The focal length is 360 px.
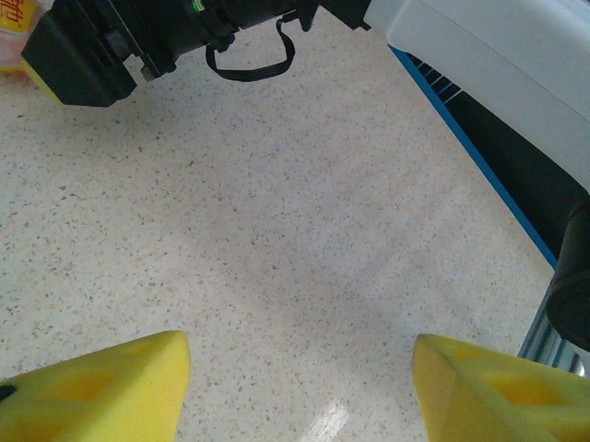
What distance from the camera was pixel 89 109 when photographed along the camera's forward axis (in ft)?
1.042

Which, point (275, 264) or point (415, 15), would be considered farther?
point (275, 264)

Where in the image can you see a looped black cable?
[250, 64]

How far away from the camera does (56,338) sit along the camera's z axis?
0.831ft

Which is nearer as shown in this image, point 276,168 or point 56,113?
point 56,113

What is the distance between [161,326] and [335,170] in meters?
0.252

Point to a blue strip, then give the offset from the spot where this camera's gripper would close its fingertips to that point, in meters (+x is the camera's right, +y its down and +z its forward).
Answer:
(470, 157), offset (0.280, -0.136, 0.479)

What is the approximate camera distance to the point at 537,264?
0.550 metres

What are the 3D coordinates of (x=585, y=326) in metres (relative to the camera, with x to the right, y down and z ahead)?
(0.168, 0.061, 0.206)

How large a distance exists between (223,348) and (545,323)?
0.472 m

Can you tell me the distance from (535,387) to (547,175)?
1.956ft

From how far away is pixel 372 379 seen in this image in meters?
0.356

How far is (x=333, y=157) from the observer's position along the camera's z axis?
0.430 meters

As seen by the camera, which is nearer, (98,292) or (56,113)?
(98,292)

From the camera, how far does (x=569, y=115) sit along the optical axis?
0.555ft

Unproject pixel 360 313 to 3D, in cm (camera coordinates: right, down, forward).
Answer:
(6.9, 9.8, 37.6)

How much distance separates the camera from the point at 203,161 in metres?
0.351

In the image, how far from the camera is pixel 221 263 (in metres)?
0.326

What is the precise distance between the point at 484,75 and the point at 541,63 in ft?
0.078
